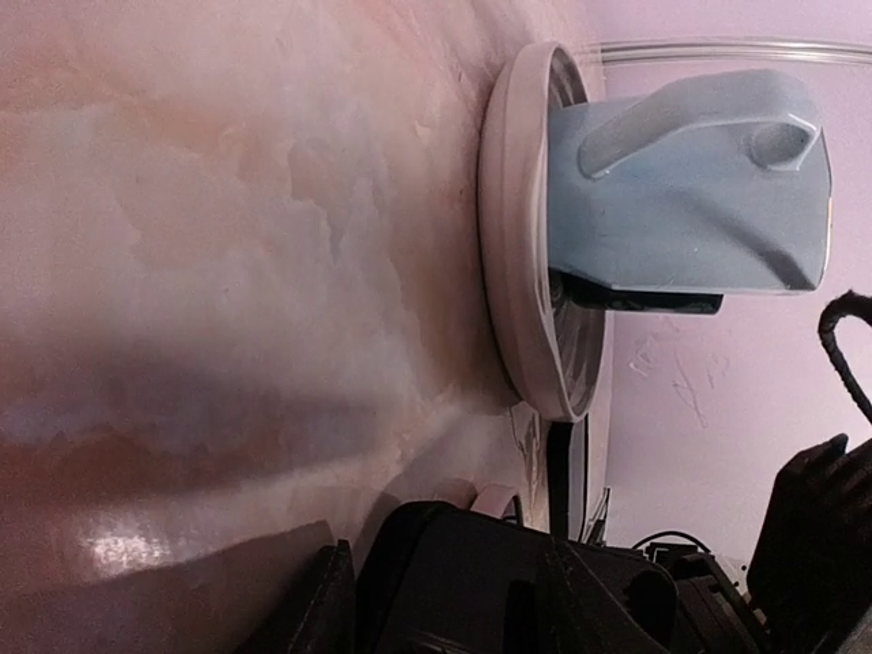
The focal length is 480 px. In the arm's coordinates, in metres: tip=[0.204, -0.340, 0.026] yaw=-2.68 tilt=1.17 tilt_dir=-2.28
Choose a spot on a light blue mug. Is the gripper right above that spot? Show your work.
Light blue mug: at (695, 192)
Going straight down, the gripper lands at: (411, 558)
Gap right in the image ≈ 0.075 m
Gap up in the image ≈ 0.088 m
Image right, in the arm's axes = (cos(yaw), sin(yaw)) = (cos(-2.68), sin(-2.68)) = (-0.895, -0.445)
Image up, in the arm's axes = (-sin(yaw), cos(yaw)) = (0.445, -0.895)
Move = gap right × image right + gap up × image up = 0.075 × (-0.895, -0.445) + 0.088 × (0.445, -0.895) = (-0.028, -0.112) m
Target = tip + move = (0.204, -0.340) + (-0.028, -0.112) = (0.176, -0.452) m
Distance to move = √((-0.028)² + (-0.112)²) = 0.115 m
Lined up (within 0.02 m)? 0.115 ≥ 0.02, so no
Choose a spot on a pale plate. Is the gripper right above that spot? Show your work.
Pale plate: at (525, 230)
Going straight down, the gripper lands at: (411, 558)
Gap right in the image ≈ 0.061 m
Gap up in the image ≈ 0.076 m
Image right, in the arm's axes = (cos(yaw), sin(yaw)) = (cos(-2.68), sin(-2.68)) = (-0.895, -0.445)
Image up, in the arm's axes = (-sin(yaw), cos(yaw)) = (0.445, -0.895)
Move = gap right × image right + gap up × image up = 0.061 × (-0.895, -0.445) + 0.076 × (0.445, -0.895) = (-0.021, -0.095) m
Target = tip + move = (0.204, -0.340) + (-0.021, -0.095) = (0.183, -0.435) m
Distance to move = √((-0.021)² + (-0.095)²) = 0.097 m
Lined up (within 0.02 m)? 0.097 ≥ 0.02, so no
